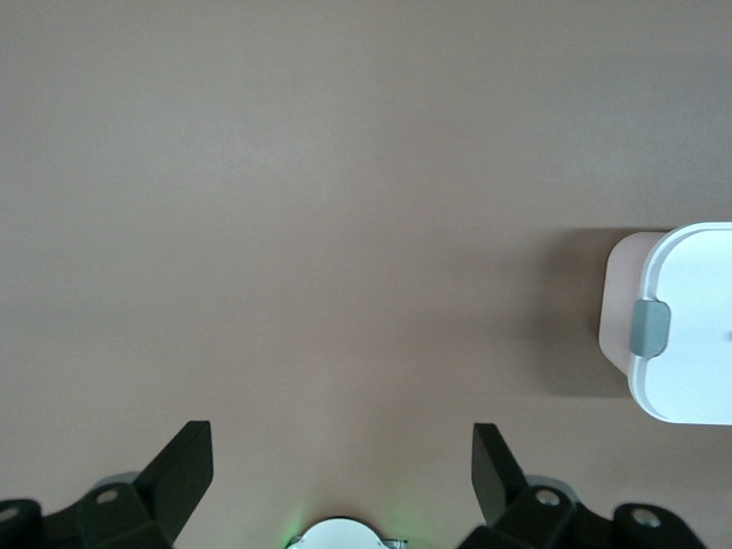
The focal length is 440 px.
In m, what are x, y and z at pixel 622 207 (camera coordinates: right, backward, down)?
(0.361, -0.628, -0.103)

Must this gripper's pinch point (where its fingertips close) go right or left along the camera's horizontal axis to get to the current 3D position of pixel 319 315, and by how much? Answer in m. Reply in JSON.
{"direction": "left", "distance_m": 0.064}

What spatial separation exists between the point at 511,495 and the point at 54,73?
761mm

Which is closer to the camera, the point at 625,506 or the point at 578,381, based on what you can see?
the point at 625,506

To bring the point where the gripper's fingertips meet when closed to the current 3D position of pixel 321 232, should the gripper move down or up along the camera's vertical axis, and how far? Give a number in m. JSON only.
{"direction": "up", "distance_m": 0.130}

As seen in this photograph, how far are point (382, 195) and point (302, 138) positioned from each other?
0.14 m

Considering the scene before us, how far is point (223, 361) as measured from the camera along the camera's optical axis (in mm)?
681

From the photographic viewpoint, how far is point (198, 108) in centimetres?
61.1

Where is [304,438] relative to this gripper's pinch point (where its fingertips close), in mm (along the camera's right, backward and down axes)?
(-93, -539, 191)

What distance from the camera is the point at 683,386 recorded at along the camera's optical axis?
0.51 m

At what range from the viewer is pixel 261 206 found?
0.64 meters

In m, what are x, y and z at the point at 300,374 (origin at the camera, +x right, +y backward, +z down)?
(-0.107, -0.682, 0.146)

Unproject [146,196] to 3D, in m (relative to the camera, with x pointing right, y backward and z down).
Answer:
(-0.321, -0.635, -0.120)

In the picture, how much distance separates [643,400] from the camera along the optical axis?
52.1 cm

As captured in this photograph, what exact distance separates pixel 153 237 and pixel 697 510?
0.96 meters

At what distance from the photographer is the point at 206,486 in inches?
5.71

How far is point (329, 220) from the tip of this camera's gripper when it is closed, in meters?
0.50

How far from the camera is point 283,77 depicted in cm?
60.2

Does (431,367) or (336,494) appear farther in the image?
(336,494)

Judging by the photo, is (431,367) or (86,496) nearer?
(86,496)

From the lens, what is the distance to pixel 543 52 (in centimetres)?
59.1

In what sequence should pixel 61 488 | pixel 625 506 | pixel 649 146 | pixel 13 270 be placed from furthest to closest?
pixel 61 488 > pixel 13 270 > pixel 649 146 > pixel 625 506

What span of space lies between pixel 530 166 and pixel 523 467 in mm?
469

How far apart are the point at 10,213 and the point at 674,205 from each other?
0.96 metres

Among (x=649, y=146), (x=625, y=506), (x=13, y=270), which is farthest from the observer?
(x=13, y=270)

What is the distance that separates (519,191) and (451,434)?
0.38m

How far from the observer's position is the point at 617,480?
71.0cm
